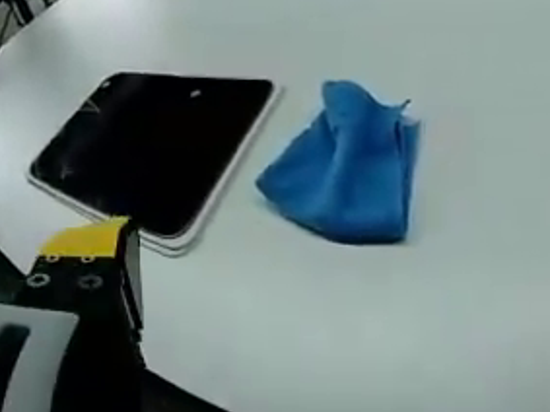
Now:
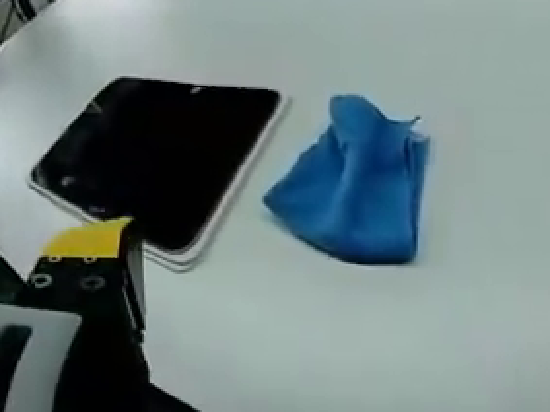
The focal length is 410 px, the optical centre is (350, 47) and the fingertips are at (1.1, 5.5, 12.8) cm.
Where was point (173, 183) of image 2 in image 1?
[168, 172]
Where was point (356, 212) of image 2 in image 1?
[348, 193]
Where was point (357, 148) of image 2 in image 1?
[349, 130]
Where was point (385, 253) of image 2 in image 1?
[376, 232]
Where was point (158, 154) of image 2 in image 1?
[153, 146]
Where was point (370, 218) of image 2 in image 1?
[361, 199]
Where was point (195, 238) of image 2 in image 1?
[188, 223]
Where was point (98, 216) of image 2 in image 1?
[95, 208]
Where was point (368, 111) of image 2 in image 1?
[359, 95]
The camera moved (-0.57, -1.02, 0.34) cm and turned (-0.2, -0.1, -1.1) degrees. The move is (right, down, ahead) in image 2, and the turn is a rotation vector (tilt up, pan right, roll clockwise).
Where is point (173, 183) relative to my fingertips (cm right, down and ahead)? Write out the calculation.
In image 1: (168, 172)
Lens distortion: too large to triangulate
Estimated depth: about 26.1 cm
Right of the camera: about -12.6 cm
Down from the camera: about 9.7 cm
Offset = (right, down, depth) - fingertips = (-12.6, 9.7, 26.1) - (1.1, 5.5, 12.8) = (-13.7, 4.2, 13.3) cm
Between the fingers? no
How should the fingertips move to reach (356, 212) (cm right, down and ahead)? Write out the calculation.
In image 1: (348, 193)
Lens distortion: too large to triangulate
Estimated depth: about 21.1 cm
Right of the camera: about 0.3 cm
Down from the camera: about 9.1 cm
Offset = (right, down, depth) - fingertips = (0.3, 9.1, 21.1) - (1.1, 5.5, 12.8) = (-0.8, 3.6, 8.3) cm
Between the fingers? no
